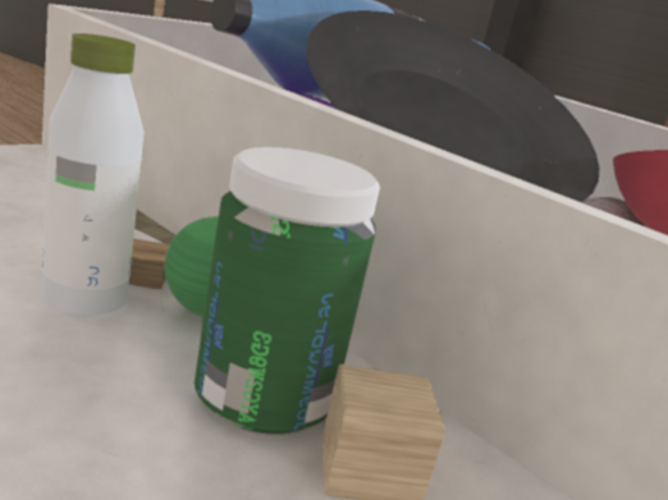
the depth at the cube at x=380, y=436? About 11.2 inches
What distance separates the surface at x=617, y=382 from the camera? About 12.1 inches
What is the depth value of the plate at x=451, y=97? About 22.6 inches
